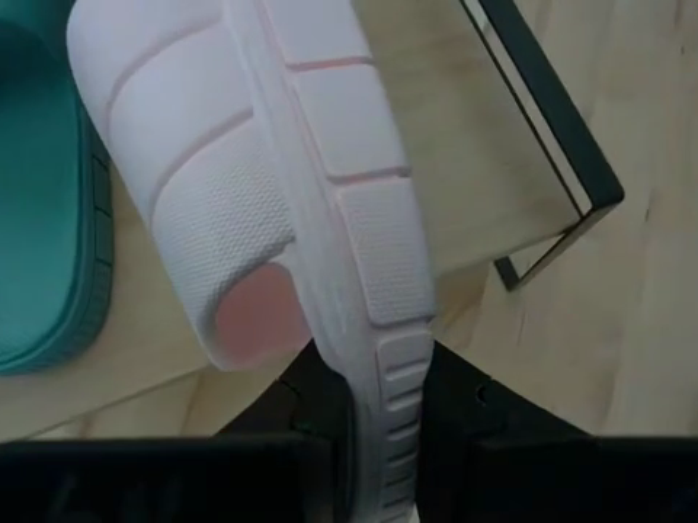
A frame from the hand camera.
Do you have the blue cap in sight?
No.
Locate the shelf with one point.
x=468, y=175
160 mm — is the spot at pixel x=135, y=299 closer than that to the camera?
No.
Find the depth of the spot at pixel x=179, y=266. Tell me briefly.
Maybe 82 mm.
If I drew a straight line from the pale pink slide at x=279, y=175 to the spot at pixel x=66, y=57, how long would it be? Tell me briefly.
It comes to 195 mm.
